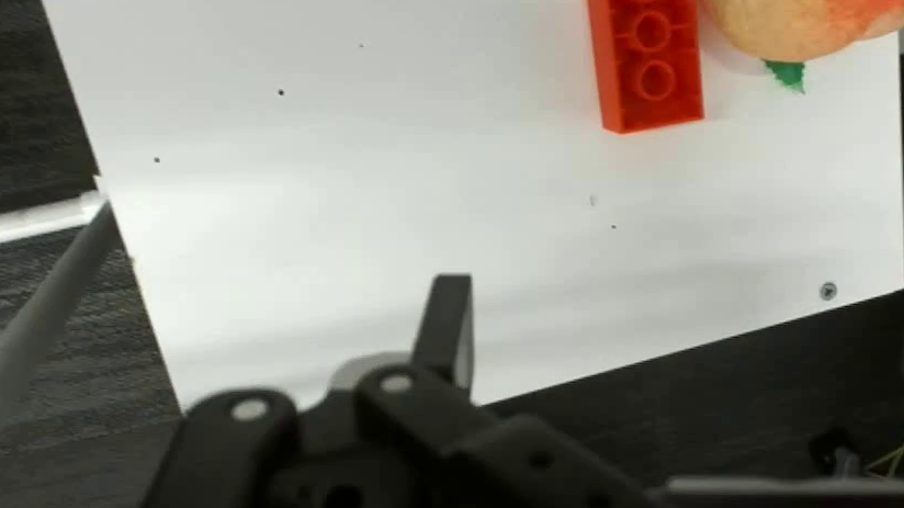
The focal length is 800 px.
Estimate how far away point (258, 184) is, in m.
0.270
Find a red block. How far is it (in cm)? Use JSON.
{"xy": [650, 29], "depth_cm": 27.7}
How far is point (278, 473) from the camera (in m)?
0.098
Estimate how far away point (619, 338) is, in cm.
32.4
